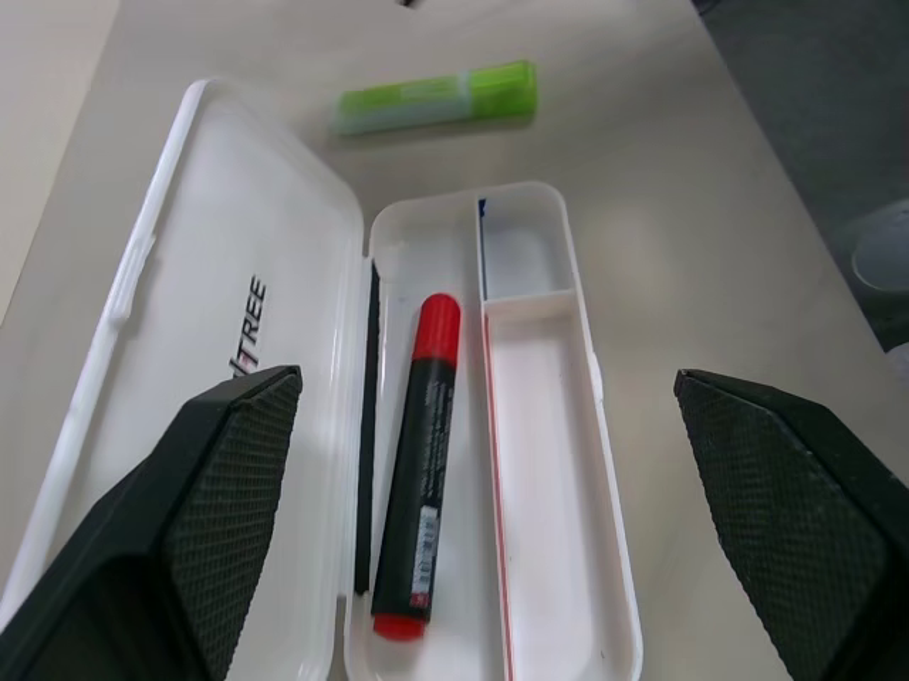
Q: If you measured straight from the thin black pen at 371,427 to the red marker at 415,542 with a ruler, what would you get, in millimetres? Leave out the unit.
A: 51
